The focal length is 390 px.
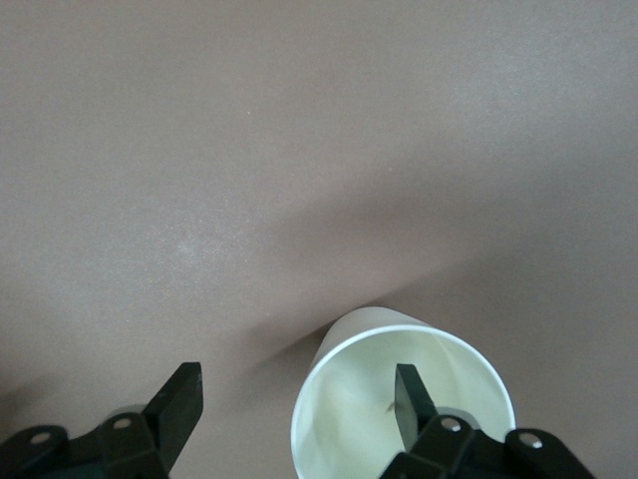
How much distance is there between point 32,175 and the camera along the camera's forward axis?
210 mm

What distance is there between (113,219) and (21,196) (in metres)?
0.052

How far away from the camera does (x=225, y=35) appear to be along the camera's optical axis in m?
0.207

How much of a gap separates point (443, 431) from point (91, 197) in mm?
206

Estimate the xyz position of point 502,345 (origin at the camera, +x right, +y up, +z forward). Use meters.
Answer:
(0.100, -0.056, 0.213)

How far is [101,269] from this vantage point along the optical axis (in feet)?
0.693

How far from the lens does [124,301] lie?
212 mm

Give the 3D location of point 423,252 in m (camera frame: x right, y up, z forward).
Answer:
(0.055, -0.005, 0.211)

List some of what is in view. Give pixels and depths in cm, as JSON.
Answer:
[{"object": "cup", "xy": [368, 400], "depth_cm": 20.8}]

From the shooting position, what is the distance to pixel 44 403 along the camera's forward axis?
21.4cm

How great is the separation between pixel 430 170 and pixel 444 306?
0.075 m

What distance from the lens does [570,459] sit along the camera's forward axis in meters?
0.093

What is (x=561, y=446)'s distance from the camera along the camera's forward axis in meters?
0.098

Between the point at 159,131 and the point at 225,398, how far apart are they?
0.151 metres

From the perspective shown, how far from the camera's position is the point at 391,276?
211 mm
